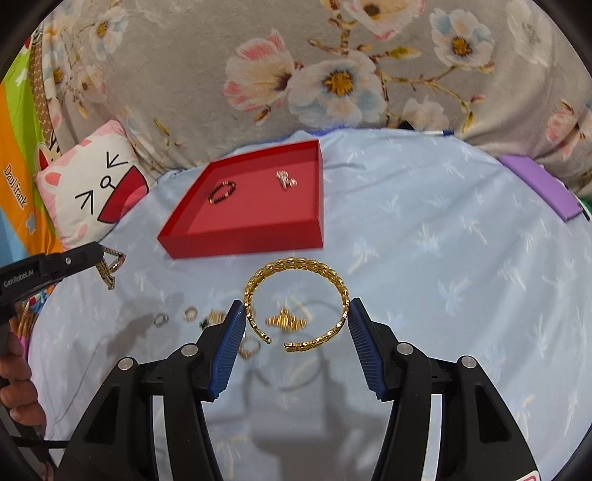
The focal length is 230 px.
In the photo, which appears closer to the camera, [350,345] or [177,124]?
[350,345]

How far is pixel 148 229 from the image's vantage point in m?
0.424

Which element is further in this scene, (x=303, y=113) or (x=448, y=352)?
(x=303, y=113)

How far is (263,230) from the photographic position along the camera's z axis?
0.267m

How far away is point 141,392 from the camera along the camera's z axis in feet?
0.180

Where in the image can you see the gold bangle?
(297, 301)

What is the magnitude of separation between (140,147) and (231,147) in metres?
0.326

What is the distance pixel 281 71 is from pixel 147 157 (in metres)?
0.500

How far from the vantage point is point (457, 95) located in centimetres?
34.3

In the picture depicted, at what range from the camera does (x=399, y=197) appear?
325 mm

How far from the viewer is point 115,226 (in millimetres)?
494

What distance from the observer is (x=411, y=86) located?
1.219 ft

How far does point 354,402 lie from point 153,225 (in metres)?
0.488

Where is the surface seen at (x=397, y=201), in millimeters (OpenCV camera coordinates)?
(151, -72, 320)

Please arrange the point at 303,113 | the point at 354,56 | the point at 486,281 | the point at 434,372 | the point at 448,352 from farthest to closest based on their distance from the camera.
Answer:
the point at 303,113, the point at 354,56, the point at 486,281, the point at 448,352, the point at 434,372

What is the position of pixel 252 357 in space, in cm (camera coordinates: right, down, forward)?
(-4.2, 10.3, 19.6)

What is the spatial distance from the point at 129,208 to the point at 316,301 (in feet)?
1.924

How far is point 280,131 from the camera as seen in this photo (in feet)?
1.716
